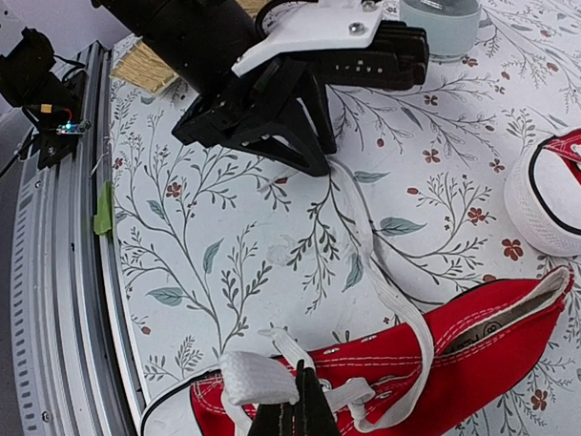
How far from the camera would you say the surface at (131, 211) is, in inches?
10.7 inches.
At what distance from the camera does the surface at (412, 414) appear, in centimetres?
13.0 centimetres.
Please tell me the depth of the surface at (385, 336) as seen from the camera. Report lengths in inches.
5.5 inches.
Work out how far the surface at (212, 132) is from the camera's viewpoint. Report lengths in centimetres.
17.1 centimetres.
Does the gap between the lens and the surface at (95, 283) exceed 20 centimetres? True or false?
True.
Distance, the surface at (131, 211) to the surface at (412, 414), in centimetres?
26.8 centimetres.
